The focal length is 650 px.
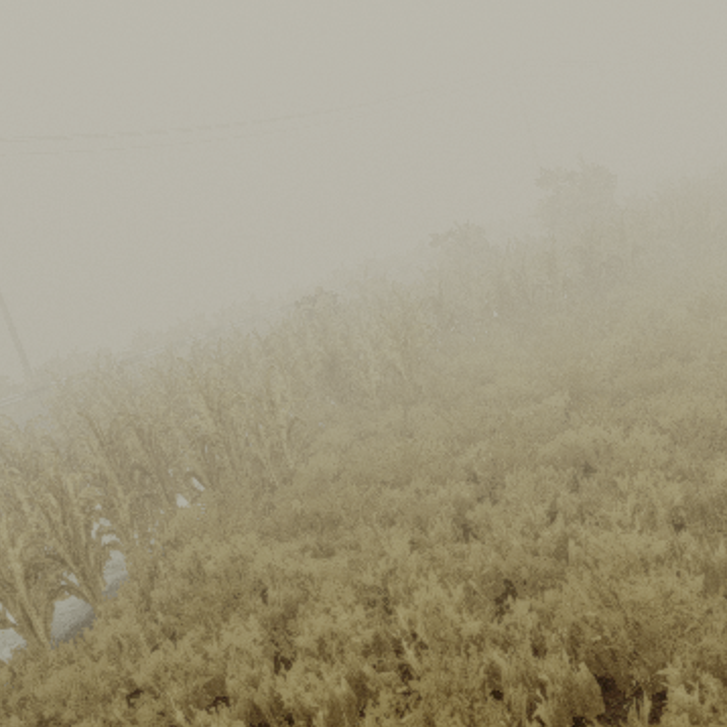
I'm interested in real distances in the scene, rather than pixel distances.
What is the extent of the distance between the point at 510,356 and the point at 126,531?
7.26 meters

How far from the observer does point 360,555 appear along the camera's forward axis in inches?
238

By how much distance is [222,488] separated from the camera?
28.2ft

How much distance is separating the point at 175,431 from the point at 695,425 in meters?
6.81

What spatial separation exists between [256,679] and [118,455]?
5.19m

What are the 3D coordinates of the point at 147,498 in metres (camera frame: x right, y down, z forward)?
(-3.21, 2.01, 9.26)

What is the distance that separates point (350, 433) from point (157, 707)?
5.85 m

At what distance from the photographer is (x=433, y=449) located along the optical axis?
8.11 meters

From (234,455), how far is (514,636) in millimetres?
5394

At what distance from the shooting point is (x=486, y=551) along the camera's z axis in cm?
570

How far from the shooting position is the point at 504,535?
5.73 metres

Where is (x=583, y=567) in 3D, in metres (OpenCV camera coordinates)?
(1.73, 1.64, 5.26)

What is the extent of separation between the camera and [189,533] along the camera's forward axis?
7194mm

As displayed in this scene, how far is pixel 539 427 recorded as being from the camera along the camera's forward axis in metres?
8.33

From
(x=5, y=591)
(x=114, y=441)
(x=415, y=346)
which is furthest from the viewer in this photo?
(x=415, y=346)

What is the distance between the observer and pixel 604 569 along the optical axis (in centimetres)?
454

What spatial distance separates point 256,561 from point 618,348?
7.11 m

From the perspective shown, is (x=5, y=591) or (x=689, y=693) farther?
(x=5, y=591)

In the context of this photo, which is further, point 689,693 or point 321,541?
point 321,541

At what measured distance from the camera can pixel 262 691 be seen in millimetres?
4627

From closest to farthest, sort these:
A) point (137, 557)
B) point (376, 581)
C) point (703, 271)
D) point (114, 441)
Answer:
point (376, 581), point (137, 557), point (114, 441), point (703, 271)

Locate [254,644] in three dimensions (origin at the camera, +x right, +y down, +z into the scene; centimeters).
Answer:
(-88, 225, 502)

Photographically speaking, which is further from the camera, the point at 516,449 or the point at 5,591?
the point at 516,449
